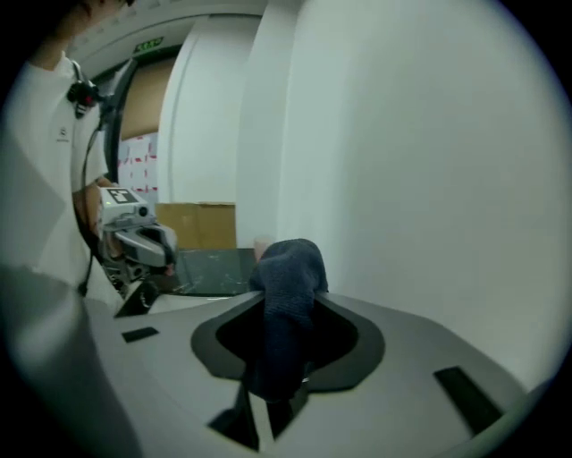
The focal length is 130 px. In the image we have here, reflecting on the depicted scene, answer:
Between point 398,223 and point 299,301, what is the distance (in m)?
0.12

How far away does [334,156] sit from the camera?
0.22m

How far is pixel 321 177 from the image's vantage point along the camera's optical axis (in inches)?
10.63

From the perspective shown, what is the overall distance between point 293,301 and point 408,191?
0.14 meters

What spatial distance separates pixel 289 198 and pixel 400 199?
0.39 m

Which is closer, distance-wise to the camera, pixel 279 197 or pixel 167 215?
pixel 279 197

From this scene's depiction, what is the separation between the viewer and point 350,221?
0.19 meters

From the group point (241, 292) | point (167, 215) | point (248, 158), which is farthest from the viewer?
point (167, 215)

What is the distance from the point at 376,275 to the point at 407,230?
67 millimetres

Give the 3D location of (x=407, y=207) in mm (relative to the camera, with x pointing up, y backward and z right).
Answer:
(17, -107, 119)

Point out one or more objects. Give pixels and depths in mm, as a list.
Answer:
- cloth (286,286): 88 mm

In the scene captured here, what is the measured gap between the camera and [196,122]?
64.9 cm

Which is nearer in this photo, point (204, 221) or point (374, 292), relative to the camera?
point (374, 292)

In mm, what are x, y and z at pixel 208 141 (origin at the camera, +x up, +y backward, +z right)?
(528, -707, -495)

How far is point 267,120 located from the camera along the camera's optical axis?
50.1 centimetres

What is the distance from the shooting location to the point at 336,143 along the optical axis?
21.2 centimetres

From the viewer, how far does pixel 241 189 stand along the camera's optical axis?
57.7 cm

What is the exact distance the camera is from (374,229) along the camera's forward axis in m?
0.15
